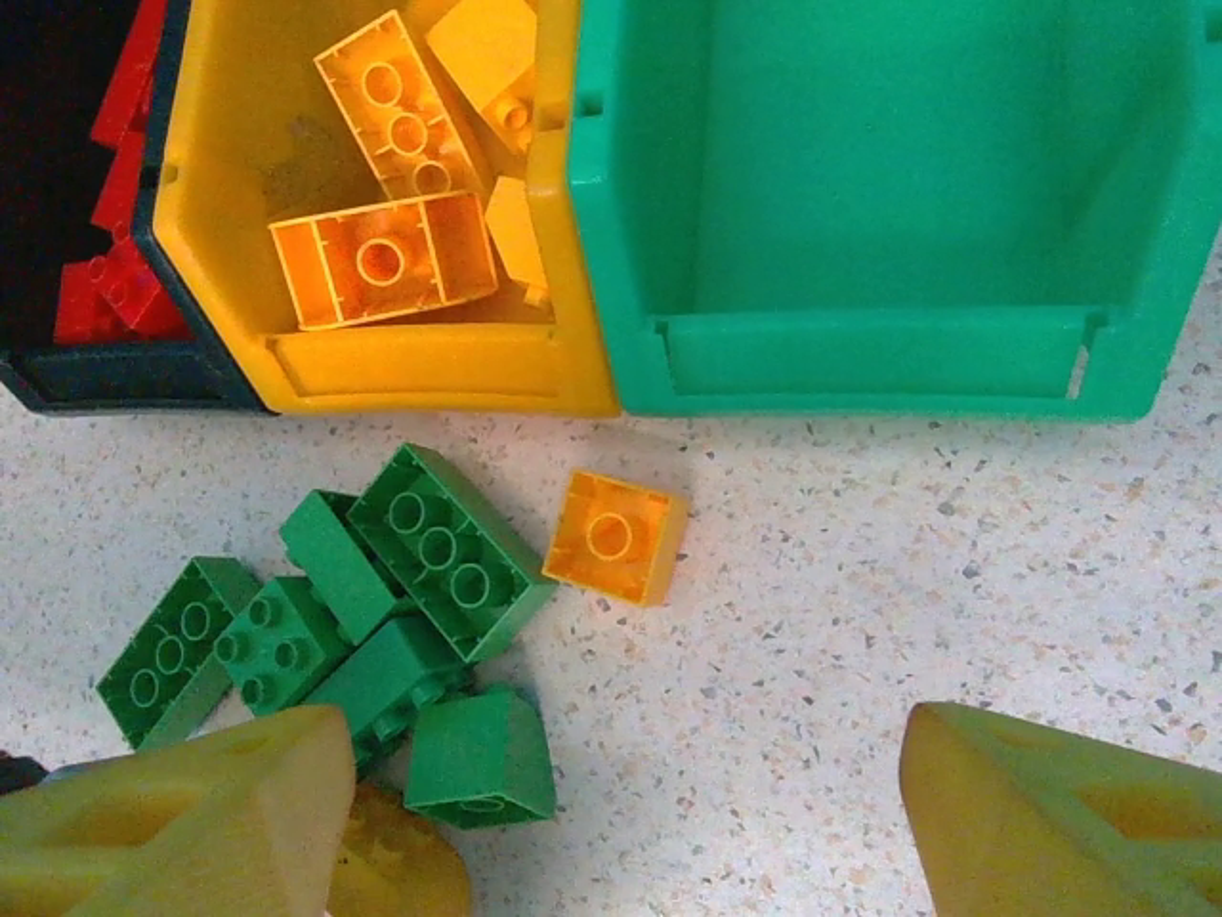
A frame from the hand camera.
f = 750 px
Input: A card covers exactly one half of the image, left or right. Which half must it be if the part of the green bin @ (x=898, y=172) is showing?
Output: left
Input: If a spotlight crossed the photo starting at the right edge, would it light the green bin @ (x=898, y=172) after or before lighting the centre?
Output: before
